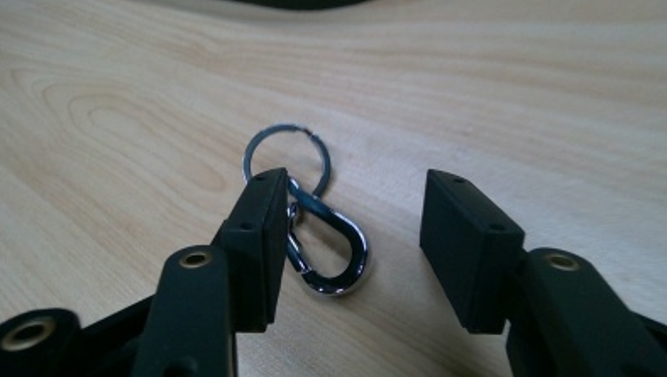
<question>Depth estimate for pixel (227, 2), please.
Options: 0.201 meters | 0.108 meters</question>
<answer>0.201 meters</answer>
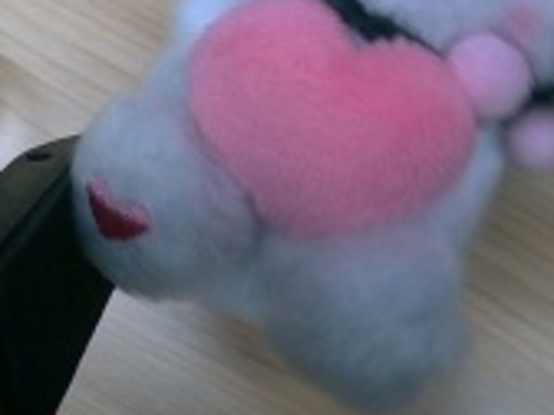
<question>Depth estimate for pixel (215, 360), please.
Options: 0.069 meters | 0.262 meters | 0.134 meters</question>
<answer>0.134 meters</answer>
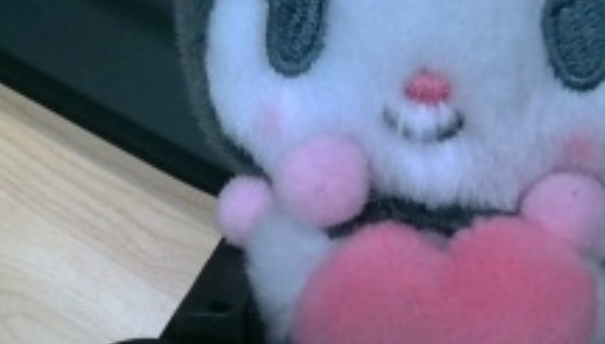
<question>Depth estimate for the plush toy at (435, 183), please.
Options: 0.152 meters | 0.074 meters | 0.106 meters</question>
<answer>0.074 meters</answer>
